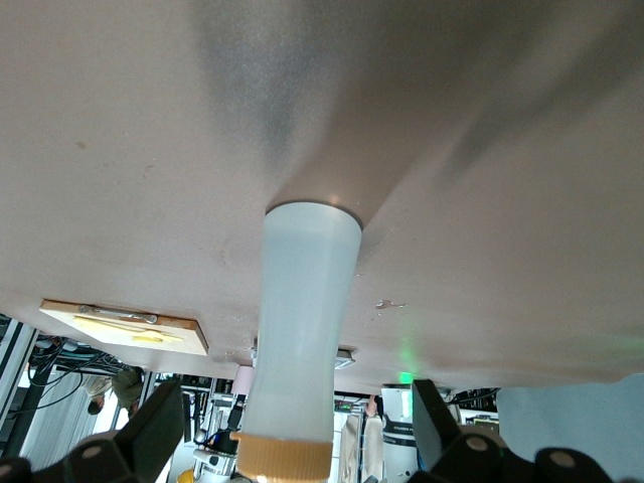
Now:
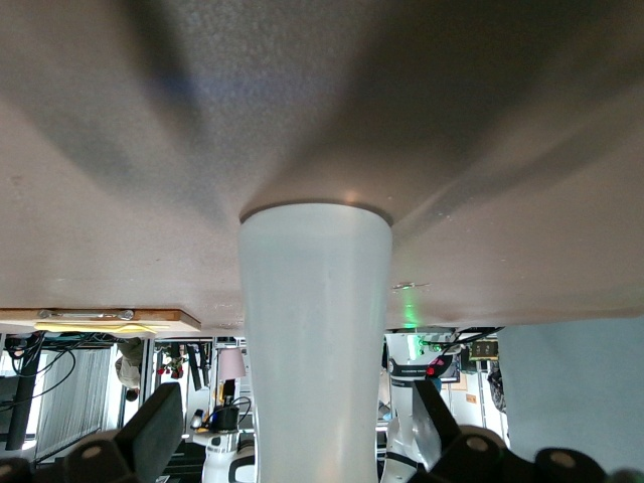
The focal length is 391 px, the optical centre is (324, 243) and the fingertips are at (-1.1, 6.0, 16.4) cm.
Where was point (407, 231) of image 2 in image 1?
[375, 237]
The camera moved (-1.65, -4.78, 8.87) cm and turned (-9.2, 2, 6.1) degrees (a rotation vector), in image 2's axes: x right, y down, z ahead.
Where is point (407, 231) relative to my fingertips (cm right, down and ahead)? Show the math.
In image 1: (375, 237)
Lens distortion: small
Corrected for the turn = (375, 237) rotated by (9.2, -2, -6.1) degrees = (358, 169)
Parallax in y = 169 - 231 = -62 px
Pixels from centre = 169 - 243 = -74 px
Depth = (focal length * move down - pixels from centre * move ahead) / parallax = (391 * (-4.78) - (-74) * 8.87) / (-62) = (-1868.98 - (-656.38)) / (-62) = -1212.6 / (-62) = 19.6 cm
Right of the camera = (x - centre x) * depth / focal length = (407 - 324) * 19.6 / 391 = 4.2 cm
Down from the camera = (y - centre y) * depth / focal length = (231 - 243) * 19.6 / 391 = -0.6 cm
From the fingertips = (right, down, depth) - fingertips = (4.2, -0.6, 19.6) - (-1.1, 6.0, 16.4) = (5.3, -6.6, 3.2) cm
Between the fingers? no
